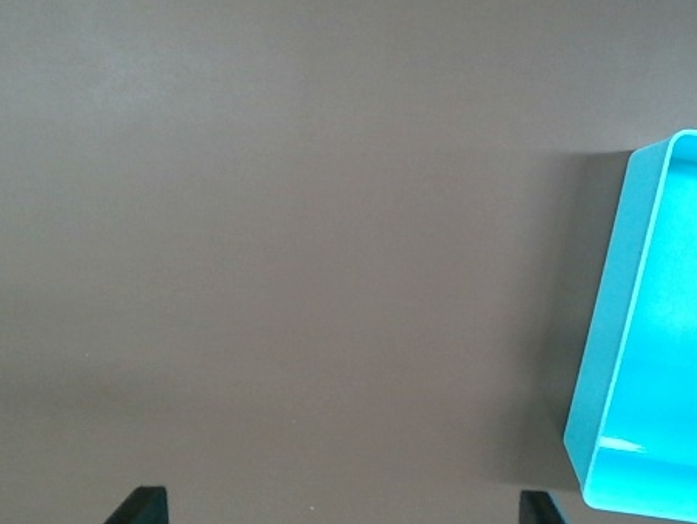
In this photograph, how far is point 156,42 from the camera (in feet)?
1.835

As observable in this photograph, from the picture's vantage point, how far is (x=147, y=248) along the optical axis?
58.7cm

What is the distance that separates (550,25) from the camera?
53.2 cm

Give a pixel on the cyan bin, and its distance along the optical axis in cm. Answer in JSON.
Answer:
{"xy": [594, 376], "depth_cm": 51.4}

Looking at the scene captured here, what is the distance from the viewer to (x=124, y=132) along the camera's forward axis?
573mm

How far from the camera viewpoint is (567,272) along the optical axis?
56.1cm

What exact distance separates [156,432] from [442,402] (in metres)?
0.291

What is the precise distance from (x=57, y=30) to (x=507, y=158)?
42.5cm

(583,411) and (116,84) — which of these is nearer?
(583,411)

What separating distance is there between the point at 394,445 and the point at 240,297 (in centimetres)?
21.4

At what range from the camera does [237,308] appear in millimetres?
588

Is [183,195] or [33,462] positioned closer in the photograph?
[183,195]

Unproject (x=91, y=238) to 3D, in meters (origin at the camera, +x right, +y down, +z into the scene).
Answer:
(-0.244, -0.022, 0.589)

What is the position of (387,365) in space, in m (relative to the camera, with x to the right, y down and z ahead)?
(0.039, 0.102, 0.586)

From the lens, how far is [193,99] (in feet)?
1.851

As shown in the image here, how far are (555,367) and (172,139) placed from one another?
426 mm

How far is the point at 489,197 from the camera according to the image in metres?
0.557

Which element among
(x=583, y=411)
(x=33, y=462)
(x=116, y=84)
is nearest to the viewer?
(x=583, y=411)
